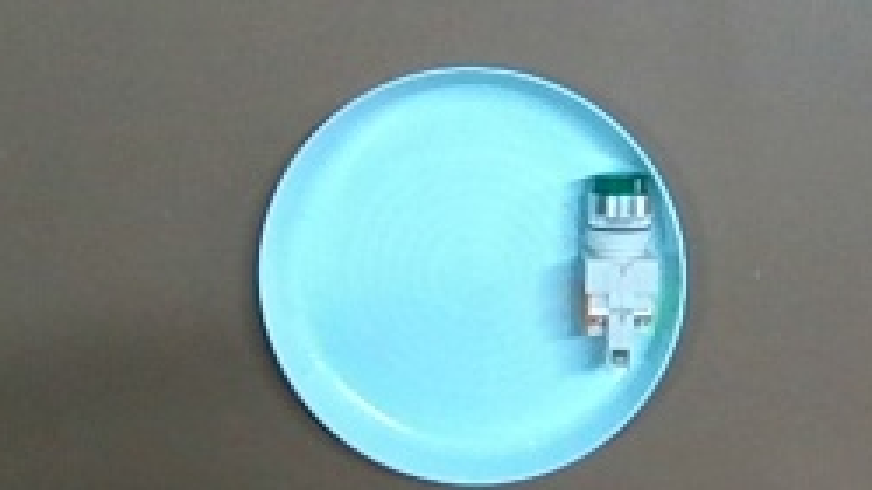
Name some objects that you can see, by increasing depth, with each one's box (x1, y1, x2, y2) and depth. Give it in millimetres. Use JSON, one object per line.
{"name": "small white plastic connector", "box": [581, 175, 662, 371], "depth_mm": 569}
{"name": "light blue plate", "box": [259, 66, 686, 486], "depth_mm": 599}

